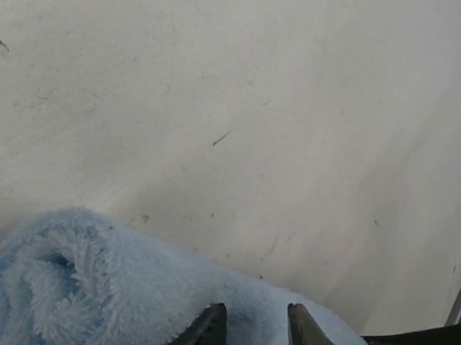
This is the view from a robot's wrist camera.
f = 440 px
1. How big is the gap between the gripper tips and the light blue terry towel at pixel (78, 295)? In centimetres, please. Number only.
5.6
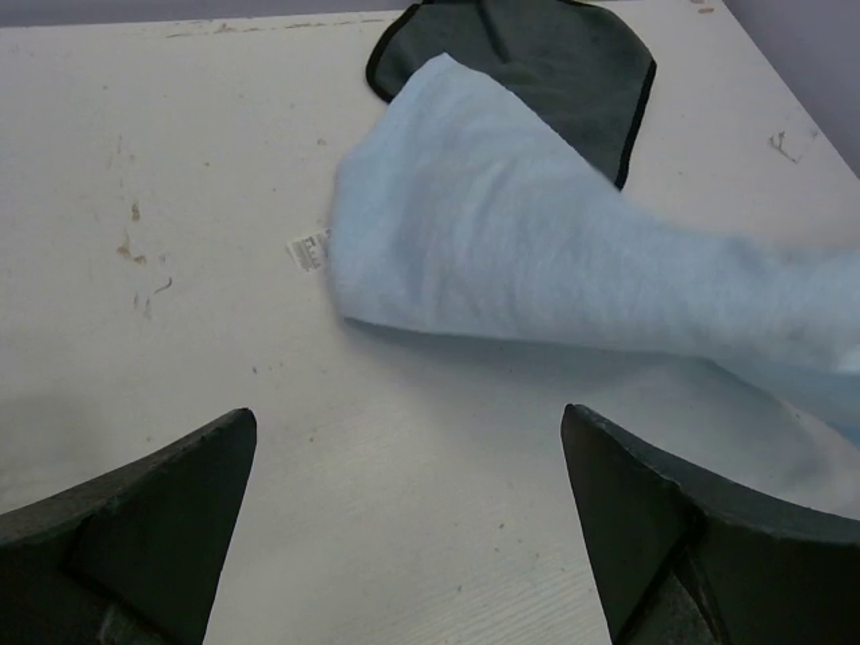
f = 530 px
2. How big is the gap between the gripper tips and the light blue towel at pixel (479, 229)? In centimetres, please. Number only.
23.3
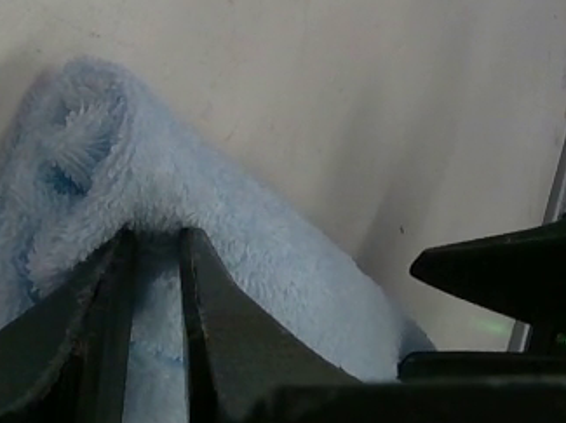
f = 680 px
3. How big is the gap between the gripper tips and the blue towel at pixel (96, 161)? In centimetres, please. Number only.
2.5
